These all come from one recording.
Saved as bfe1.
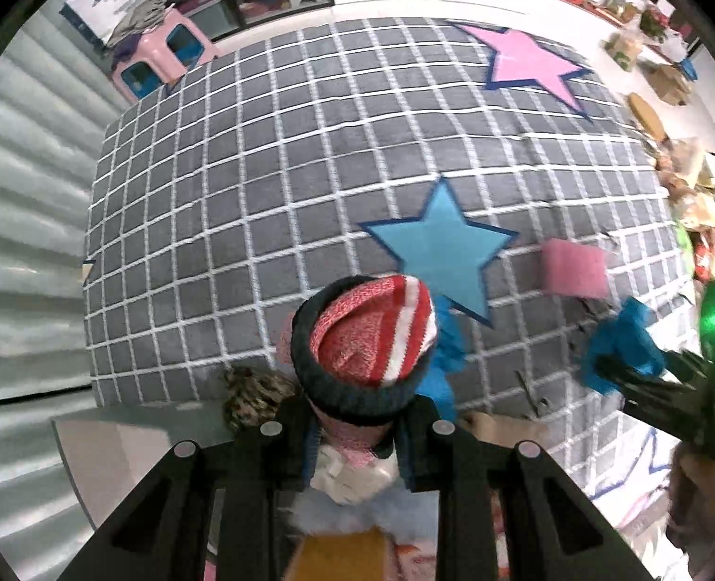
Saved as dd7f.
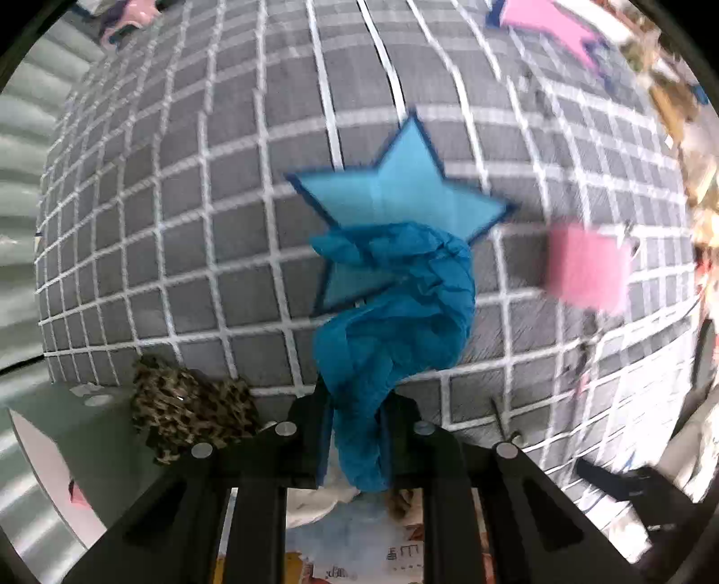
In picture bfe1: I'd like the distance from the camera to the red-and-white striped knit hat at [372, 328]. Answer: The camera is 8.8cm from the red-and-white striped knit hat at [372, 328].
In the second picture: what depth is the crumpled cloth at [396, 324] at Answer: 9.8cm, roughly.
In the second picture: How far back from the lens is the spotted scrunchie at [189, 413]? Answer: 13.7cm from the camera.
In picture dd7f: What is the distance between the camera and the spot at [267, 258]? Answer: It's about 14.8cm away.
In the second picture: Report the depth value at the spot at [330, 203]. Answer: About 14.3cm.
